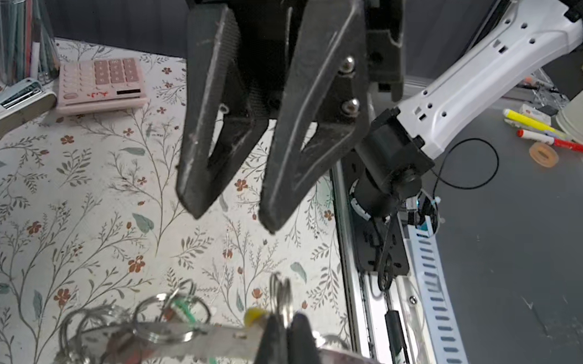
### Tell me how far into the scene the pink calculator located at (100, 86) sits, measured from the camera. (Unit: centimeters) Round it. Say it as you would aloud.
fifty-five centimetres

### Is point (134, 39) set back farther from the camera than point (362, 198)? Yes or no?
yes

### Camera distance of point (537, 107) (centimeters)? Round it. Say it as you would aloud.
eighty-one centimetres

